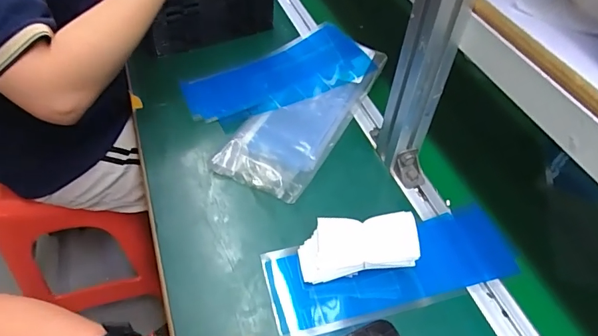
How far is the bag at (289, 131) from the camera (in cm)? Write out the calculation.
Edges: (364, 47), (259, 189)
Physical size ≈ 24.9 cm
Apparent size = √((364 - 259)² + (189 - 47)²) = 177 px
Focal length ≈ 430 px
Distance from the camera = focal length · physical size / apparent size = 430 · 24.9 / 177 = 60.5 cm
